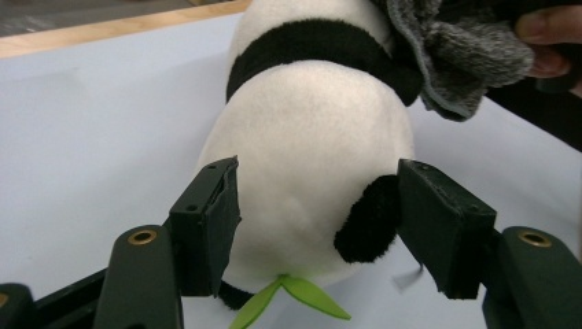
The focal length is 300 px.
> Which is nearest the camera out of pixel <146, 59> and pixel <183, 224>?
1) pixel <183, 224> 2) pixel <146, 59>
1
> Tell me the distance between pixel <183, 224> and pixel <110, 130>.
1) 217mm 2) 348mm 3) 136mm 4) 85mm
1
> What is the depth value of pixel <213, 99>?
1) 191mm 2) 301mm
2
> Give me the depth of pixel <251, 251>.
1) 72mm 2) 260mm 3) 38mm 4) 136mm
4
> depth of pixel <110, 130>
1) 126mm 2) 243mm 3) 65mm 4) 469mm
2
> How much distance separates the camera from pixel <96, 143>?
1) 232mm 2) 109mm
1
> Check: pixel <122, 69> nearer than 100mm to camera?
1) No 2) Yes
1
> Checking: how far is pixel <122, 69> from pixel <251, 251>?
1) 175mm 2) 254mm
2
